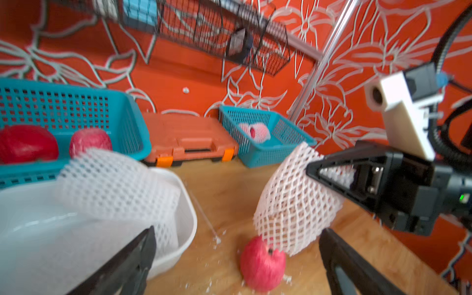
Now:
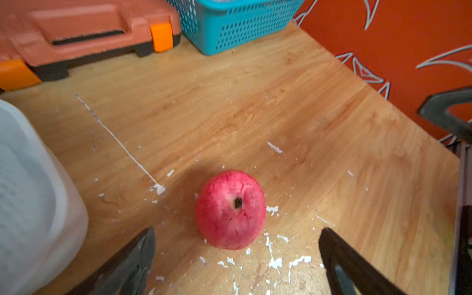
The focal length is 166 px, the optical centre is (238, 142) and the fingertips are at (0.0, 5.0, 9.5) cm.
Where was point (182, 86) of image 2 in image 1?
[233, 182]
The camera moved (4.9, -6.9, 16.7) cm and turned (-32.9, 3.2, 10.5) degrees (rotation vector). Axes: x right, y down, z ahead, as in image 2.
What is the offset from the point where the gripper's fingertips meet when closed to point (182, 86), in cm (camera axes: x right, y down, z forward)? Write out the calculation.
In image 1: (233, 182)
Lens distortion: small
With the camera's turn undone = (233, 182) rotated by (32.9, -3.2, -10.5) degrees = (222, 85)
Disparity in x = 222 - 182 = 40 px
Pixels from centre = 222 - 238 = -16 px
Depth = (focal length * move right - pixels from centre * move ahead) / disparity = (166 * 4.9 - (-16) * 16.7) / 40 = (813.4 - (-267.2)) / 40 = 1080.6 / 40 = 27.0 cm
Right of the camera ~ -9.2 cm
Down from the camera ~ -8.5 cm
From the fingertips = (right, down, depth) - fingertips = (-9.2, -8.5, 27.0) - (0.0, 5.0, 9.5) = (-9.2, -13.5, 17.5) cm
Between the fingers? no
